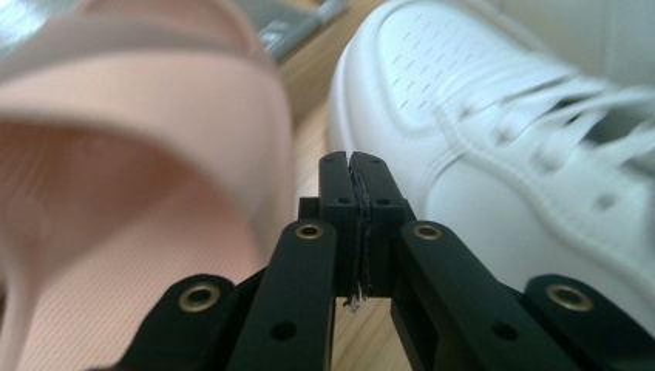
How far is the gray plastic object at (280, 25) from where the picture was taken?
approximately 23.1cm
